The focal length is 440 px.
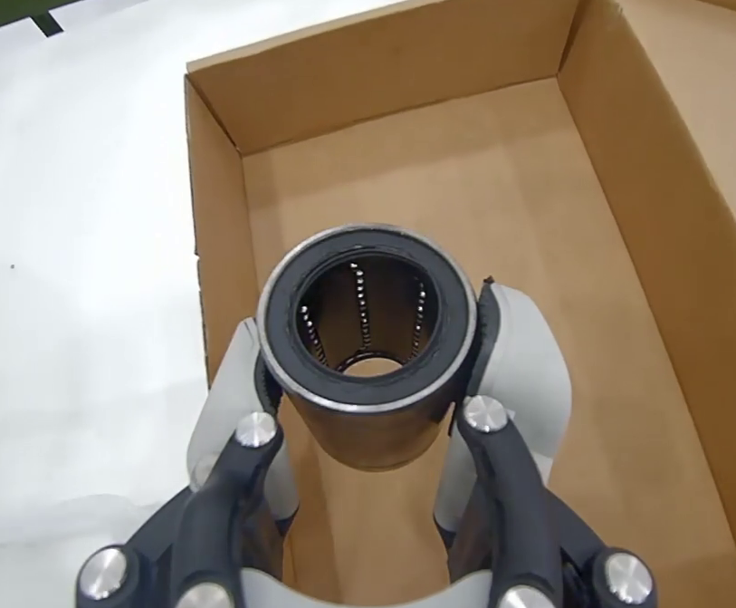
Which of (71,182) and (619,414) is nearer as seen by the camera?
(619,414)

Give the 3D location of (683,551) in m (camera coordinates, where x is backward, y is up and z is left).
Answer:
(-0.174, -0.110, -0.139)

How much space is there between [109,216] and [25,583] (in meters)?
0.216

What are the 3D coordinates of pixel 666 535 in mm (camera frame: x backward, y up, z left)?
(-177, -104, -133)

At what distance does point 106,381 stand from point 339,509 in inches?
6.00

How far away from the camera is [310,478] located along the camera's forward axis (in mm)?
210

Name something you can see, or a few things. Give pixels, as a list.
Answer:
- black linear bearing [366, 343]

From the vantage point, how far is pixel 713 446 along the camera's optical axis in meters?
0.177

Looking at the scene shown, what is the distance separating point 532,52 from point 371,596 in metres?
0.293

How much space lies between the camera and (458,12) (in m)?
0.208

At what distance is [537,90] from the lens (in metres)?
0.253

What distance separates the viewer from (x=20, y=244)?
0.942 feet

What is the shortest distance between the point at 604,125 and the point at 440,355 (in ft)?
0.621

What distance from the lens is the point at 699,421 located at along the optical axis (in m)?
0.184

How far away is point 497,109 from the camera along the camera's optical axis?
0.832 feet

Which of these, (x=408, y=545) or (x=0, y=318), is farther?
(x=0, y=318)

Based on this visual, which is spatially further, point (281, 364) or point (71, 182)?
point (71, 182)

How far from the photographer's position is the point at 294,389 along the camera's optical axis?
9.8 cm
